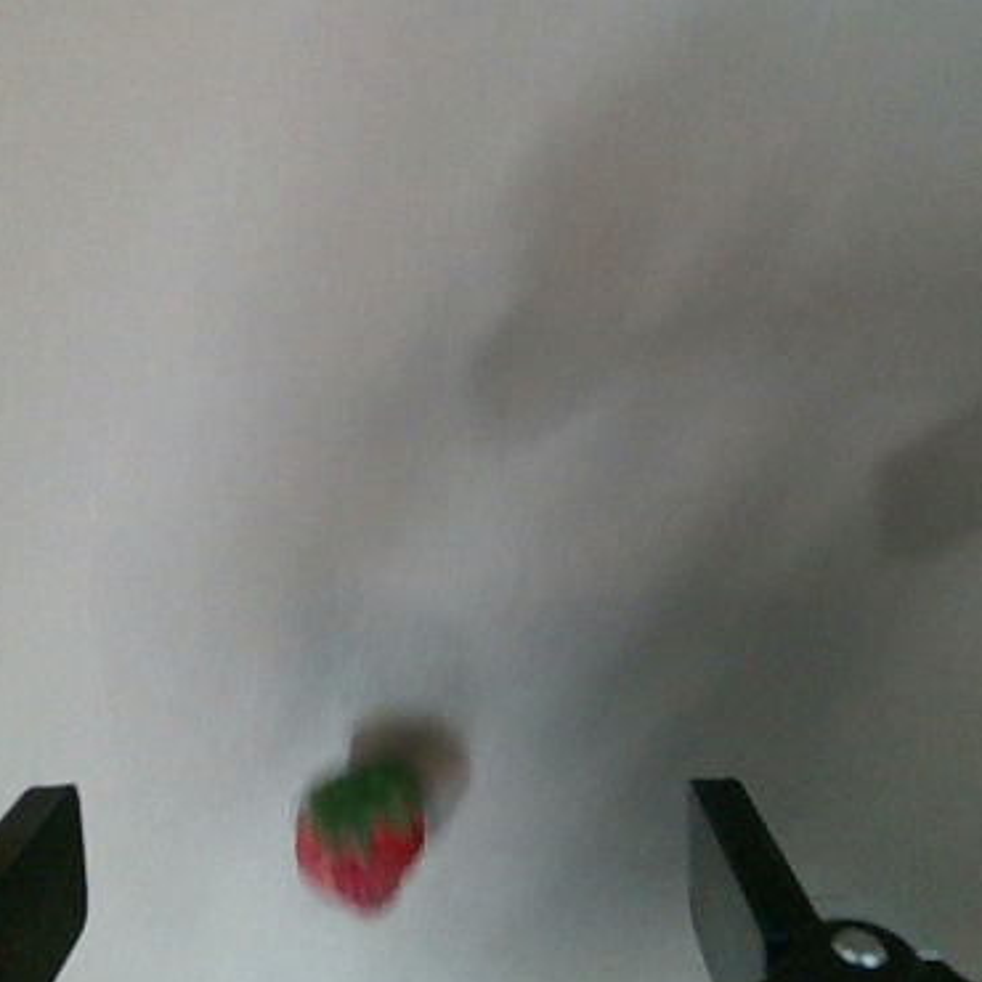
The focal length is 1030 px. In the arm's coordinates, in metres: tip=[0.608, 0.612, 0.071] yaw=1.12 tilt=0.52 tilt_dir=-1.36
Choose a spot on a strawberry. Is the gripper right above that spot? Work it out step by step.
Strawberry: at (362, 818)
Spot straight below the gripper: (528, 585)
Offset right in the image ~ -0.033 m
Offset up in the image ~ -0.063 m
Image right, in the arm's axes = (cos(yaw), sin(yaw)) = (cos(1.12), sin(1.12)) = (0.436, 0.900)
Image up, in the arm's axes = (-sin(yaw), cos(yaw)) = (-0.900, 0.436)
Move = offset right * image right + offset up * image up = -0.033 * (0.436, 0.900) + (-0.063) * (-0.900, 0.436) = (0.042, -0.057) m
Target = tip + move = (0.608, 0.612) + (0.042, -0.057) = (0.650, 0.555) m
Length of the move = sqrt(0.042**2 + (-0.057)**2) = 0.071 m
Lined up (within 0.02 m)? 0.071 >= 0.02, so no
